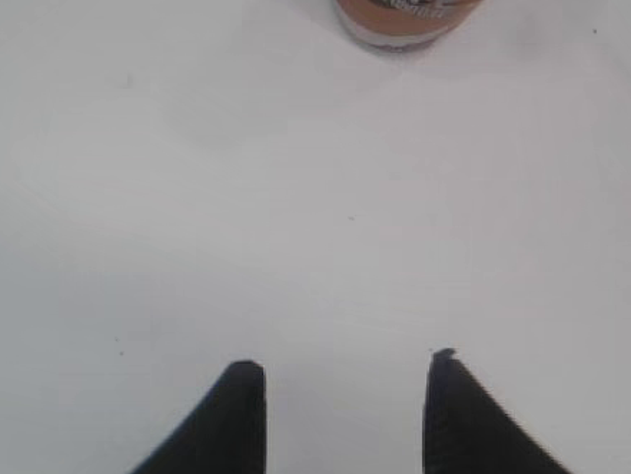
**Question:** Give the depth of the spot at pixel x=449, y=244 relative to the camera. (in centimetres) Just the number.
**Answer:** 28.2

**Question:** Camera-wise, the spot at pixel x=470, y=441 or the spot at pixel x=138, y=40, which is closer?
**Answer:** spot at pixel x=470, y=441

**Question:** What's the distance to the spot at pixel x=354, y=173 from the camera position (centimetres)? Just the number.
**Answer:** 27.7

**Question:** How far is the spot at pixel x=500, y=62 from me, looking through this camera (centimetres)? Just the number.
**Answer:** 28.8

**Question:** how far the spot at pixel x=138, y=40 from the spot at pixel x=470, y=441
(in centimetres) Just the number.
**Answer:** 22.1

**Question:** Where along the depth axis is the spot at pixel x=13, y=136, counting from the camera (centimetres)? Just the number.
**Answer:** 25.9

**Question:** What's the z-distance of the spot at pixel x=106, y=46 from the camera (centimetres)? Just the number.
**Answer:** 26.5

